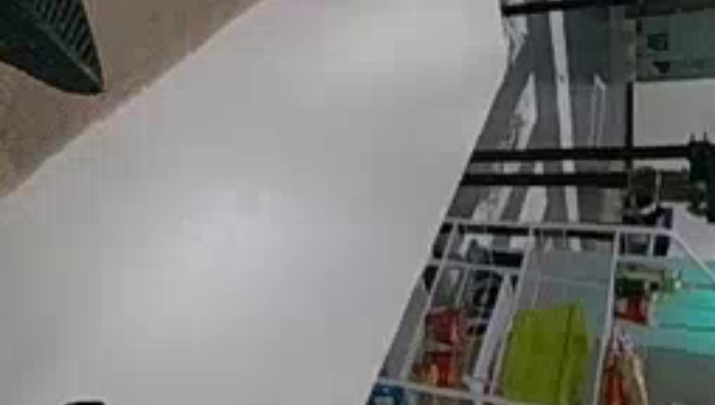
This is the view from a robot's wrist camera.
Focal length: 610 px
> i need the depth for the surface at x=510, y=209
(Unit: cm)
~445.4 centimetres
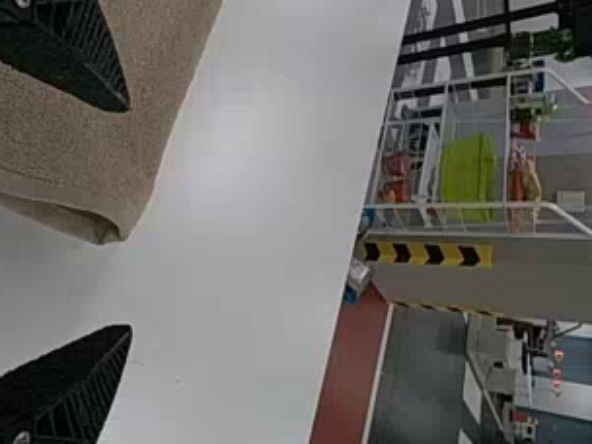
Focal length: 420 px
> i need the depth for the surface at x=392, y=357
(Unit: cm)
~343.6 centimetres
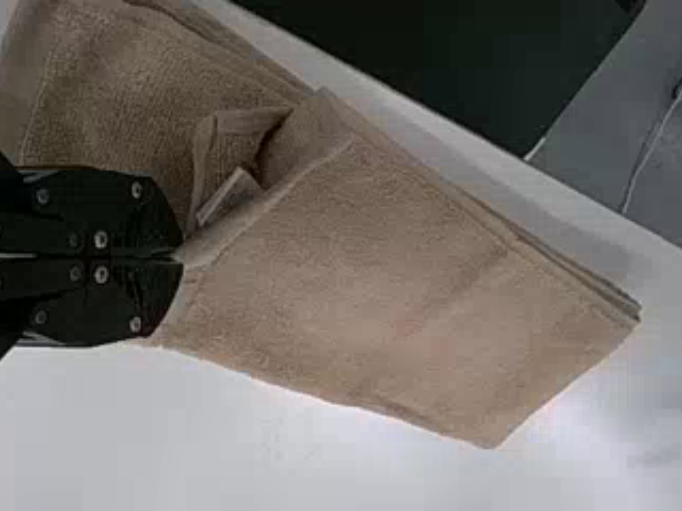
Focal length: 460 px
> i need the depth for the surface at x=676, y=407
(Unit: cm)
~47.7 centimetres
